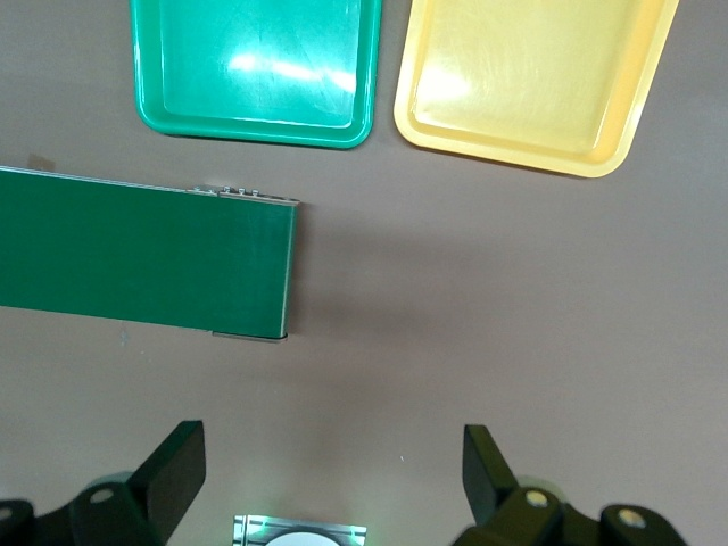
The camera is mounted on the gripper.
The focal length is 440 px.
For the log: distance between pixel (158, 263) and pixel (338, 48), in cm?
about 30.2 cm

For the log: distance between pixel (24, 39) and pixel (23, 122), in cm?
about 8.6 cm

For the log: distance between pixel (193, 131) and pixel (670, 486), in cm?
about 81.1 cm

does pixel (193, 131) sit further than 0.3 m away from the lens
yes

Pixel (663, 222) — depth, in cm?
about 53.4 cm

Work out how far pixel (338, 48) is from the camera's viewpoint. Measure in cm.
about 47.5 cm

